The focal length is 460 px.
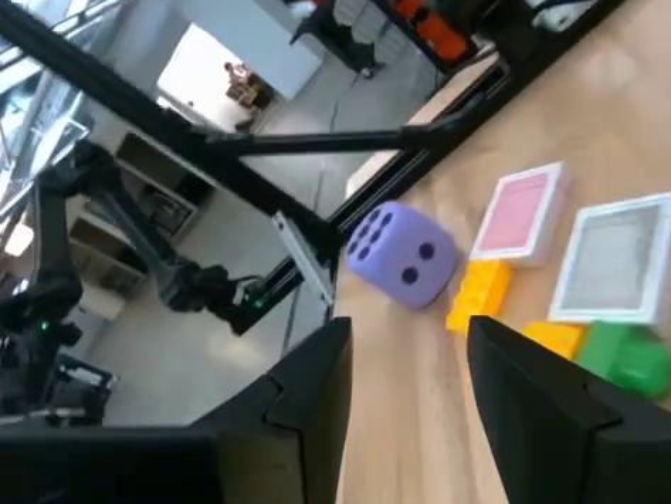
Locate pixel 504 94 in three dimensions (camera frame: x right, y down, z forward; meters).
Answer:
(0.196, -0.182, 0.522)

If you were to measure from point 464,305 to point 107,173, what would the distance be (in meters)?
0.654

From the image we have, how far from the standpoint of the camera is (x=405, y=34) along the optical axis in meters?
2.373

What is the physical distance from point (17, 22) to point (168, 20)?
4.739 metres

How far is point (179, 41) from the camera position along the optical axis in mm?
4723

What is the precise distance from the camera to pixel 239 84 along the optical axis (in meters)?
4.984

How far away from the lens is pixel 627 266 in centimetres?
26.7

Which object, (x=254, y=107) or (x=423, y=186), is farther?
(x=254, y=107)

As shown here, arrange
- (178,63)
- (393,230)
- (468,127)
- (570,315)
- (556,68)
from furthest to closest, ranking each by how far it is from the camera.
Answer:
1. (178,63)
2. (468,127)
3. (556,68)
4. (393,230)
5. (570,315)

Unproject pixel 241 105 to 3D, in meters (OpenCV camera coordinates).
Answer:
(-1.012, -1.590, 5.086)

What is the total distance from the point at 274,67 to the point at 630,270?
5.155 meters

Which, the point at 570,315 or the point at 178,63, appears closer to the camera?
the point at 570,315

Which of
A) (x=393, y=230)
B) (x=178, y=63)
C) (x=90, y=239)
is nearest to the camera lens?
(x=393, y=230)

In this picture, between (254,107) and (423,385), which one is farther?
(254,107)

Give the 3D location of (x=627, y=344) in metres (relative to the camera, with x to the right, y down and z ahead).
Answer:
(0.155, 0.049, 0.233)

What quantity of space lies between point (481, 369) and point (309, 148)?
0.520 m

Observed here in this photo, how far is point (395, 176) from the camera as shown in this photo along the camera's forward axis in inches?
24.74

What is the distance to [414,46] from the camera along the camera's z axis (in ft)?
8.038

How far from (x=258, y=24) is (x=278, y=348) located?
3542mm

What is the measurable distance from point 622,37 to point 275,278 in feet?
1.925

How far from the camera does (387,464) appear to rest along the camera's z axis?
368 mm

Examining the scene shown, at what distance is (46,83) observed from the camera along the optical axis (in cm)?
453.7

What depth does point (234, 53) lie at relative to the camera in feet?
15.875
